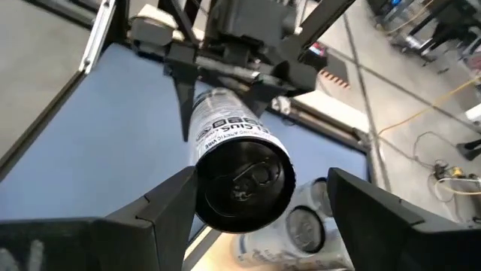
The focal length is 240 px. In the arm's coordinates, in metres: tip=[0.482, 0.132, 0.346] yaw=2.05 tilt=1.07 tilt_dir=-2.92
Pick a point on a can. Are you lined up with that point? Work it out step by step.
Can: at (241, 160)
Spot straight below the gripper: (251, 192)
Error right in the picture: about -0.009 m
Error up in the picture: about 0.011 m
Picture right, in the arm's axes = (cos(yaw), sin(yaw)) = (cos(2.05), sin(2.05)) = (-0.461, 0.887)
Picture up, in the arm's axes = (-sin(yaw), cos(yaw)) = (-0.887, -0.461)
Move = error right * picture right + error up * picture up = -0.009 * (-0.461, 0.887) + 0.011 * (-0.887, -0.461) = (-0.006, -0.013) m
Goal = tip + move = (0.482, 0.132) + (-0.006, -0.013) = (0.476, 0.119) m
Distance to move = sqrt((-0.006)^2 + (-0.013)^2) = 0.014 m
Lined up (within 0.02 m)? 0.014 < 0.02, so yes
